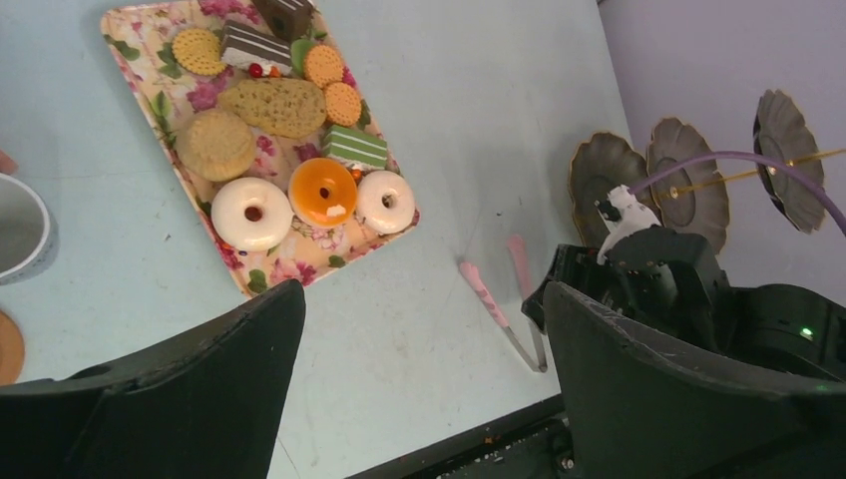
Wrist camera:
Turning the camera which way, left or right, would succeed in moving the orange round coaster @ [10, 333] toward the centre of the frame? left
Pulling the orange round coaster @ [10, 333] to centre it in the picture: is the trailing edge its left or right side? left
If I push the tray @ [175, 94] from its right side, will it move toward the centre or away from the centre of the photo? away from the centre
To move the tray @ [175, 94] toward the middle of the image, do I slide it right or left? right
